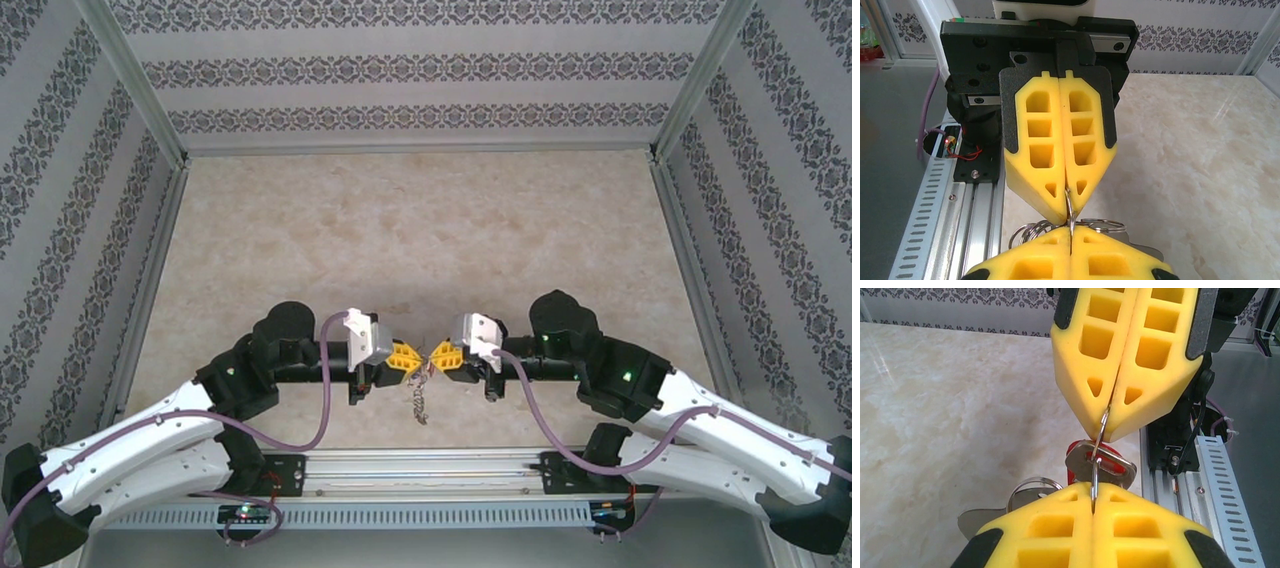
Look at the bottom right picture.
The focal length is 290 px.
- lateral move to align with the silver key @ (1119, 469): Right 1 cm.
